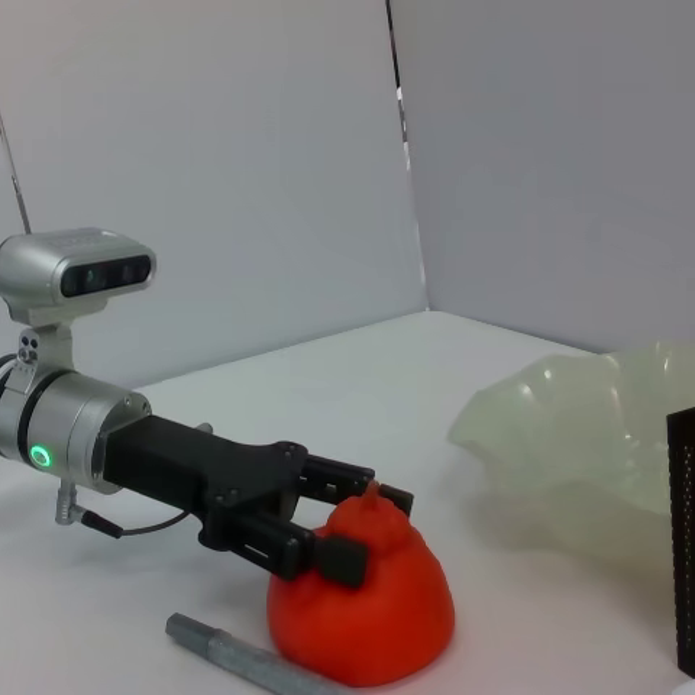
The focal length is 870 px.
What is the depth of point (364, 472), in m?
0.436
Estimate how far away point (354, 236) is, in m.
0.924
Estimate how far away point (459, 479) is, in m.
0.552
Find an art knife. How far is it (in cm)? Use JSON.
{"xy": [232, 656], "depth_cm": 40.2}
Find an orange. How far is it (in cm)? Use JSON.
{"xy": [362, 610], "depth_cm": 37.2}
